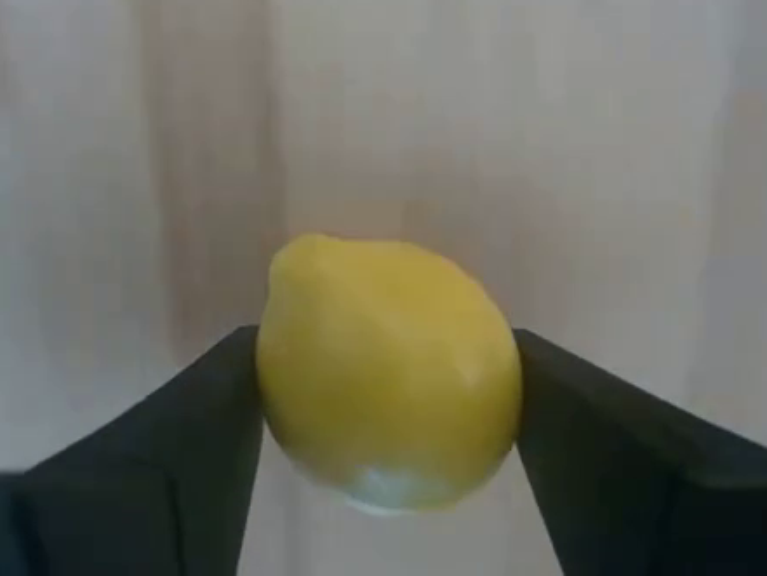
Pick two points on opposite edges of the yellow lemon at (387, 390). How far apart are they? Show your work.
Physical size ≈ 4.7 cm
Endpoints: (377, 511), (400, 242)
Apparent size = √((400 - 377)² + (511 - 242)²) = 270 px
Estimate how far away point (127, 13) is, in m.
0.102
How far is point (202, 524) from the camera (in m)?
0.068
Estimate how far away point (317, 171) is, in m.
0.113
